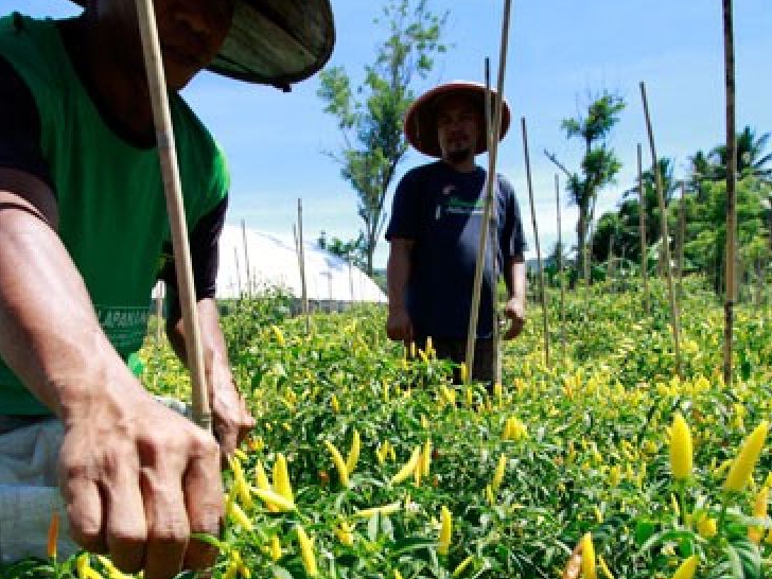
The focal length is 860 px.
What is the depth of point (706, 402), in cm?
197.8
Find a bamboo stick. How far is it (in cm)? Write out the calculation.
Position in the image: (663, 230)
Edge pixels: (643, 83), (681, 375)
Span in the image = √((681 - 643)² + (375 - 83)²) = 294 px
Physical span ≈ 122.6 cm
Depth = focal length × physical span / span in the image = 860 × 122.6 / 294 = 358.6 cm
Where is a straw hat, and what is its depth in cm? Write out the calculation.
Position in the image: (427, 116)
Edge pixels: (405, 127), (506, 101)
Span in the image = √((506 - 405)² + (127 - 101)²) = 104 px
Physical span ≈ 38.2 cm
Depth = focal length × physical span / span in the image = 860 × 38.2 / 104 = 315.9 cm
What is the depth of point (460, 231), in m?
2.839
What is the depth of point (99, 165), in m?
1.425
